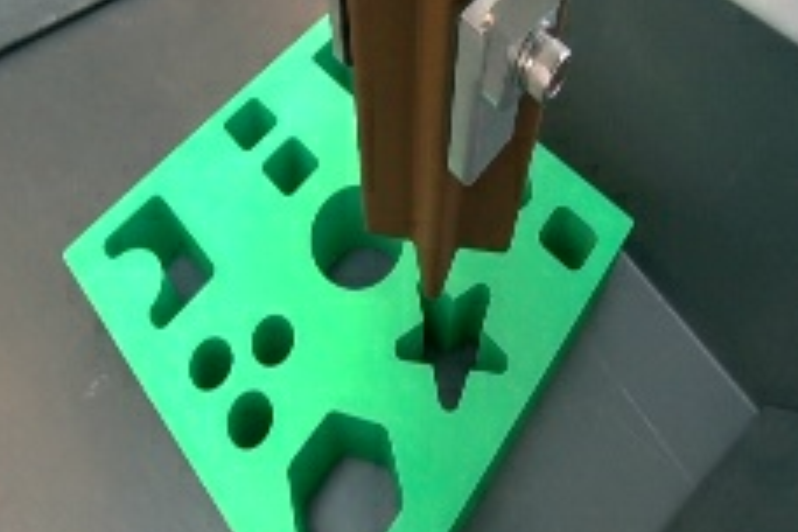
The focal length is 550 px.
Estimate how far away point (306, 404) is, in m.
0.263
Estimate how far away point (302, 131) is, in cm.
34.3
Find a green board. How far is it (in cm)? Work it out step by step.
Pixel: (225, 274)
Opposite edges: (113, 208), (506, 444)
Size in pixels = sqrt((506 - 113)^2 + (444 - 208)^2) = 458 px
True size: about 23.9 cm
Depth = focal length * true size / size in pixels = 550 * 23.9 / 458 = 28.7 cm
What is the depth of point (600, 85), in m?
0.344
